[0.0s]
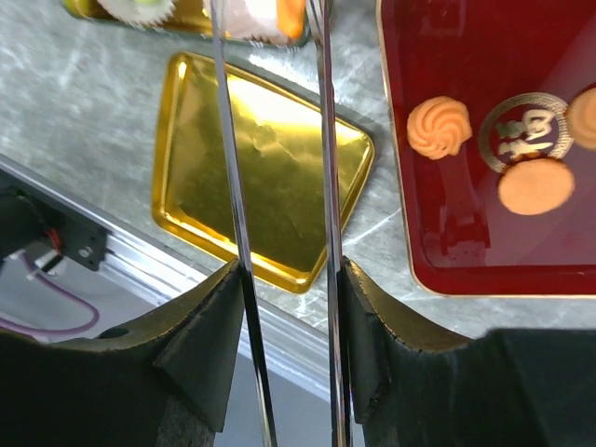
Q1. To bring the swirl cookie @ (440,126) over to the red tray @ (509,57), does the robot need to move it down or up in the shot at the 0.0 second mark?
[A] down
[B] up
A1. B

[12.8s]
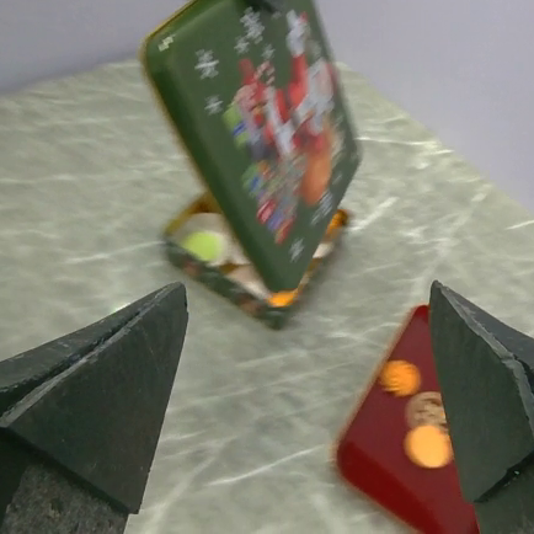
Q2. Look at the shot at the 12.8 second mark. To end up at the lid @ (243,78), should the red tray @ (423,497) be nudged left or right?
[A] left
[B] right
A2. A

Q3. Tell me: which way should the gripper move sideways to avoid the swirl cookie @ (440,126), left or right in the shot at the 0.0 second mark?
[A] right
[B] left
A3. B

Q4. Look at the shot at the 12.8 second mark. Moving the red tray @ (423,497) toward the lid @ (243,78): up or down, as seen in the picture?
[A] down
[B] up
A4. B

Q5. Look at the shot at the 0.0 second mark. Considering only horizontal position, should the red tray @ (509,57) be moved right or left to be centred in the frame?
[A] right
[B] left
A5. B

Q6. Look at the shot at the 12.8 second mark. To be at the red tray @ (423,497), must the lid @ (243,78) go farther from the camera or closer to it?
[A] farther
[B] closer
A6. A

